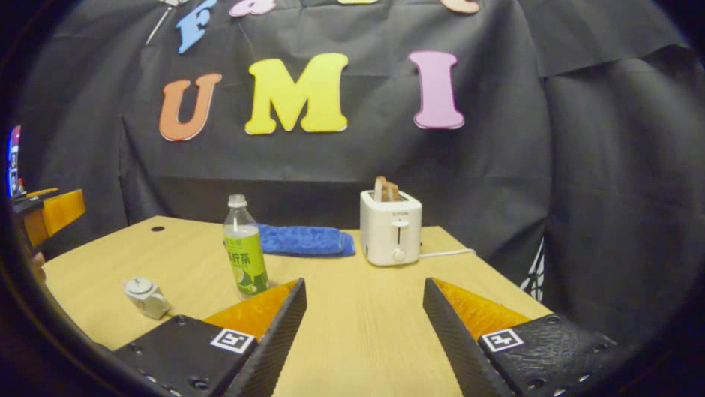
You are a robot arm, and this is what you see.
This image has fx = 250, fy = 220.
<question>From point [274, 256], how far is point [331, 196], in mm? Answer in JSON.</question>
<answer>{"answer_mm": 279}</answer>
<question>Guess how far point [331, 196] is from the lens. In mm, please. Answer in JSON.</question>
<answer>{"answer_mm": 760}</answer>
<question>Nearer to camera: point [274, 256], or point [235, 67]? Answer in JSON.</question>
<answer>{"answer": "point [274, 256]"}</answer>
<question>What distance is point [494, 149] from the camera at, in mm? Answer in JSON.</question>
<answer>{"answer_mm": 642}</answer>
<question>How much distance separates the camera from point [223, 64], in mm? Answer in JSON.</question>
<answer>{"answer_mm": 748}</answer>
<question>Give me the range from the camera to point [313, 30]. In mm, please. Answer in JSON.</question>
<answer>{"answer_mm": 688}</answer>
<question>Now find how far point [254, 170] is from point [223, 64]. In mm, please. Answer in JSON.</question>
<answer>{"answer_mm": 554}</answer>
